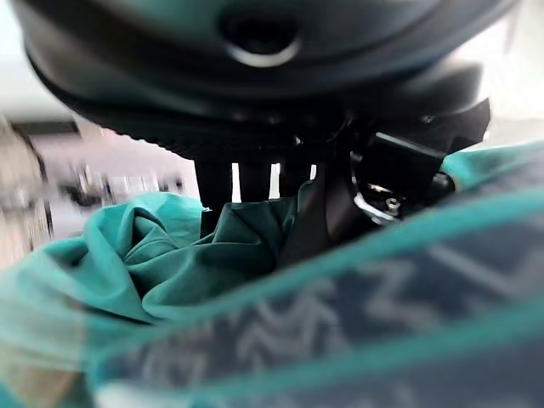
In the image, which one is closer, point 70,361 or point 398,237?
point 398,237

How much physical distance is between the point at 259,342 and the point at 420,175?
0.185 ft

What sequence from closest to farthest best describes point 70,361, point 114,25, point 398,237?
point 114,25 < point 398,237 < point 70,361

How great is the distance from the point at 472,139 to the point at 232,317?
0.248 ft

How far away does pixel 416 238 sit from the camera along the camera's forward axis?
2.23 inches

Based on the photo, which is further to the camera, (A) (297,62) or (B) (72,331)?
(B) (72,331)

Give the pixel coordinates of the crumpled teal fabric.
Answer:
[171,263]

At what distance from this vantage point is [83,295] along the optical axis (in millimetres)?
91

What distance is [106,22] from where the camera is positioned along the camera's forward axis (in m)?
0.037

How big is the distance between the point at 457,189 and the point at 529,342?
1.57 inches

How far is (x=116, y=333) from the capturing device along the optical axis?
8.1cm

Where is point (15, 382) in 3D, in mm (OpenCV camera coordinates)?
(-80, 50, 74)

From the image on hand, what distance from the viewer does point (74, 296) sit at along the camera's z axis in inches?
3.56

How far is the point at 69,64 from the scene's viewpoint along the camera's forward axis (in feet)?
0.146

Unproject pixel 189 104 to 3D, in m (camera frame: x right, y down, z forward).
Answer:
(-0.020, -0.023, 0.054)

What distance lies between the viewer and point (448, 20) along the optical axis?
3.9 centimetres

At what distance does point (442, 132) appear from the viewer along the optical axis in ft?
0.201
